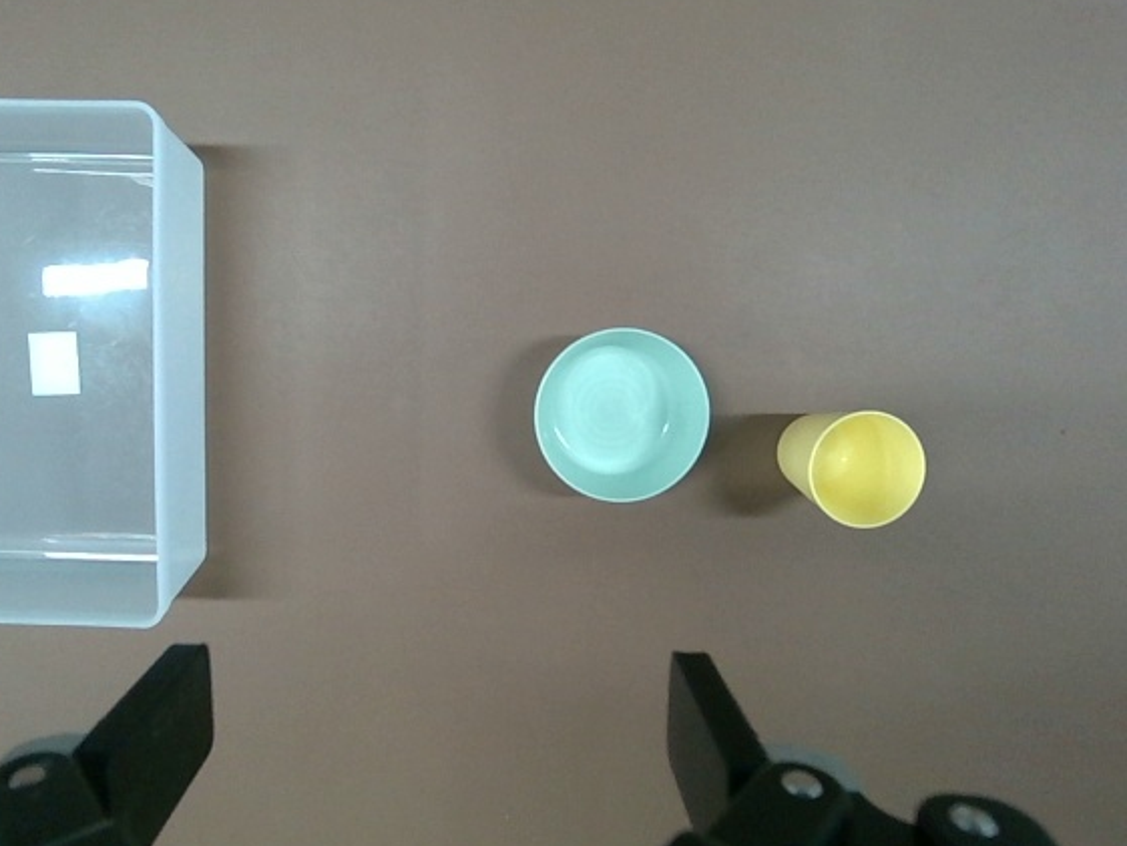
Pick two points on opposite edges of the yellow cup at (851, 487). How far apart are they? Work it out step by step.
Physical size ~ 7.4 cm
Edges: (846, 414), (855, 528)
Apparent size = sqrt((855 - 846)**2 + (528 - 414)**2) = 114 px
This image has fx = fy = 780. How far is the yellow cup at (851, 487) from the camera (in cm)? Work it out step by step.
Distance = focal length * physical size / apparent size = 780 * 7.4 / 114 = 50.6 cm
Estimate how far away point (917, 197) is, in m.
0.570
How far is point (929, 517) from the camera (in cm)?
58.8
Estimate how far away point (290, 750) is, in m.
0.591
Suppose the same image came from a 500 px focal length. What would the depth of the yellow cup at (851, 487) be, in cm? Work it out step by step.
Distance = focal length * physical size / apparent size = 500 * 7.4 / 114 = 32.5 cm
